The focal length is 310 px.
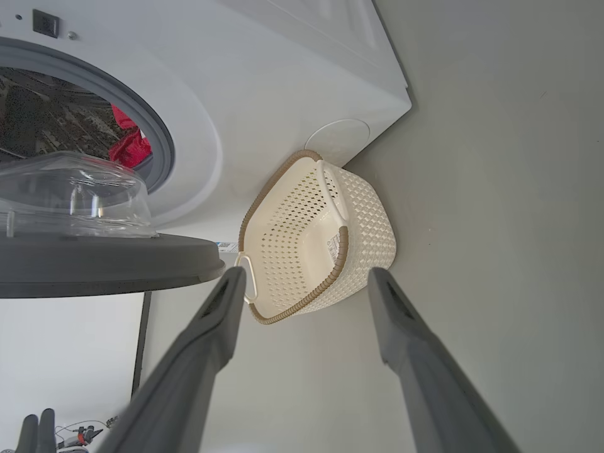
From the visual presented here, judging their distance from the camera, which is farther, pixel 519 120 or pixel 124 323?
pixel 124 323

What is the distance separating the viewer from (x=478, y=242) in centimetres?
38.8

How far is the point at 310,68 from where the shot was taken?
355mm

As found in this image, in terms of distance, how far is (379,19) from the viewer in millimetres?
552

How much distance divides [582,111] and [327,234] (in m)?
0.411

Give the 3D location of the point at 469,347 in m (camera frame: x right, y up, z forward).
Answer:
(0.207, -0.150, 0.384)

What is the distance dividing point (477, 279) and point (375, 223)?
146 mm

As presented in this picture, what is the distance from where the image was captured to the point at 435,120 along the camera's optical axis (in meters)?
0.453

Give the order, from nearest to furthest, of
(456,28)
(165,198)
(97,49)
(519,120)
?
(97,49)
(519,120)
(456,28)
(165,198)

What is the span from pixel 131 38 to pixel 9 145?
389 millimetres

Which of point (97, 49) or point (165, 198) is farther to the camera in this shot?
point (165, 198)

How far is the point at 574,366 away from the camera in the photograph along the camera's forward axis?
0.299 meters

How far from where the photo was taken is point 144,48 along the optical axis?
29.8 cm

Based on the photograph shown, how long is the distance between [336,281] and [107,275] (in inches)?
10.25

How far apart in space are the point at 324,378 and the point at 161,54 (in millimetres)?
578

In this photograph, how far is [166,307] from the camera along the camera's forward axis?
1.553 meters

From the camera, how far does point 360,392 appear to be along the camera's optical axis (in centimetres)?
51.6

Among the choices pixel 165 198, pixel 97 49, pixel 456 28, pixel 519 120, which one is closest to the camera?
pixel 97 49

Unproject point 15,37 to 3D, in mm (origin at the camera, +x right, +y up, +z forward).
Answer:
(-274, 181, 276)

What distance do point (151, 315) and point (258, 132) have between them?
1.754 m

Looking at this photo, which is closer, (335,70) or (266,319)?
(335,70)

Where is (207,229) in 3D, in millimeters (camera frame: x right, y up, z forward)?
(-216, -7, 701)

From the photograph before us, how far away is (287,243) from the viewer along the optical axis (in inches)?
26.38
